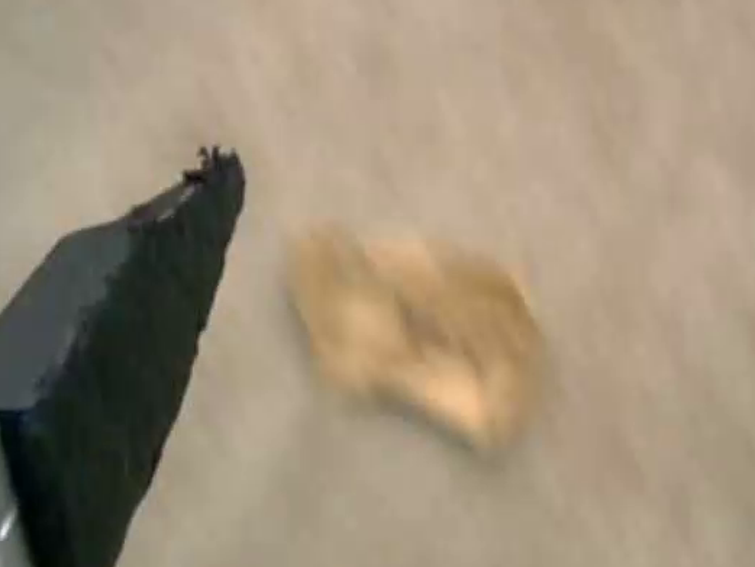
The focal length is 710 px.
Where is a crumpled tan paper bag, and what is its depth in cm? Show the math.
Location: (413, 347)
Endpoints: (286, 272), (541, 375)
Apparent size = sqrt((541 - 286)^2 + (375 - 272)^2) = 275 px
Physical size: about 19.8 cm
Depth = focal length * physical size / apparent size = 710 * 19.8 / 275 = 51.1 cm
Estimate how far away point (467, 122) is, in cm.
64.1
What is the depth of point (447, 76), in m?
0.67
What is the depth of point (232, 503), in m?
0.44
